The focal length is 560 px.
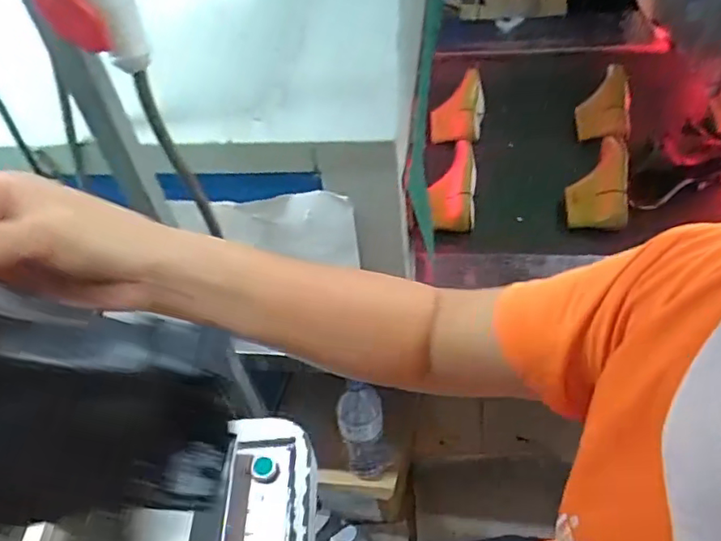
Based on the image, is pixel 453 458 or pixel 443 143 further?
pixel 453 458

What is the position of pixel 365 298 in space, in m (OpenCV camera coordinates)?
(0.004, 0.020, 0.407)

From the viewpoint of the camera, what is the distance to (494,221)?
3.572 ft

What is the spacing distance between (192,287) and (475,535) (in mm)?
1204

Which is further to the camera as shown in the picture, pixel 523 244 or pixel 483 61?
pixel 483 61

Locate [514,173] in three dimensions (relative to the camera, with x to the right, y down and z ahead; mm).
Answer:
(313, -197, 1148)

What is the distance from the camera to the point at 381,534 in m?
1.281

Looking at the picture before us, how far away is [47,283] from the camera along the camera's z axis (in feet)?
0.916

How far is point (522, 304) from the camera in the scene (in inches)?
14.95

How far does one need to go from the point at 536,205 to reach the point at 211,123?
0.678 m

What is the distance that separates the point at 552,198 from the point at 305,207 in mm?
574

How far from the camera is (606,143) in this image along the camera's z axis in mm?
1131

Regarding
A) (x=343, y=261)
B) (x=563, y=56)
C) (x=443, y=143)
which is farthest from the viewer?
(x=563, y=56)

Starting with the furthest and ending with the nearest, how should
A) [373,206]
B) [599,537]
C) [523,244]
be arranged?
[523,244], [373,206], [599,537]

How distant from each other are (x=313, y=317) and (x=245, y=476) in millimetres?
354

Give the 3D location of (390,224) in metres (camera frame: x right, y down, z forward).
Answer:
(0.041, -0.063, 0.773)

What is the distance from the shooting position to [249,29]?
1.293 meters

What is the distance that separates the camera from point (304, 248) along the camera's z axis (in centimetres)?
82.7

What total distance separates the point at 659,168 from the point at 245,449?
0.925 metres

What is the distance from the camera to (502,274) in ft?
3.216

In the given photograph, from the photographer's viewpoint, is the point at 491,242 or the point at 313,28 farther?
the point at 313,28

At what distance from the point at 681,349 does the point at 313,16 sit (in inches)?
46.27

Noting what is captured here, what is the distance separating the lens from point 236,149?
2.356 ft
